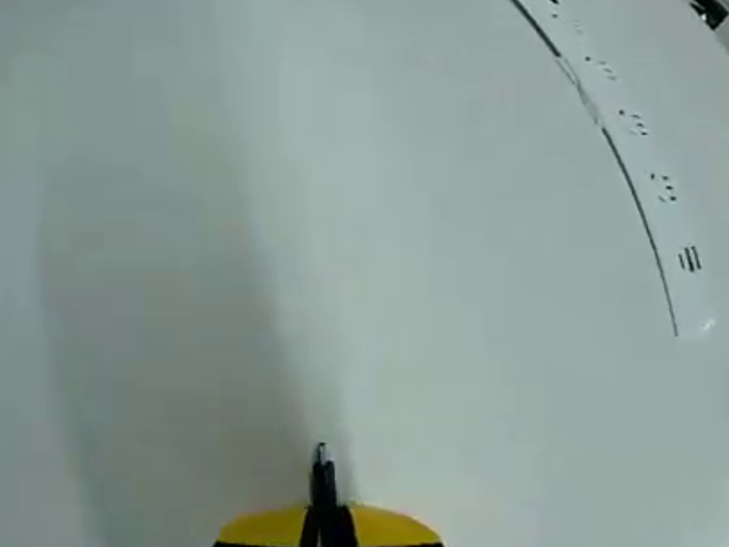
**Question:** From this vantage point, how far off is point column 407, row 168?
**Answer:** 5.8 inches

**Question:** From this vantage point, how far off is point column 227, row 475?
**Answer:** 4.3 inches

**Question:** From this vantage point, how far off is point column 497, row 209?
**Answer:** 5.8 inches

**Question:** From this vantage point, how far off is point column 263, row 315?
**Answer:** 4.9 inches

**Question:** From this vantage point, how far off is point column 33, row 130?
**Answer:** 5.4 inches

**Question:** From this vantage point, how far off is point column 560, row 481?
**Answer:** 4.8 inches

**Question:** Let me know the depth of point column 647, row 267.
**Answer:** 6.1 inches

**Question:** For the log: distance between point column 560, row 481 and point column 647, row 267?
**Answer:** 4.5 inches

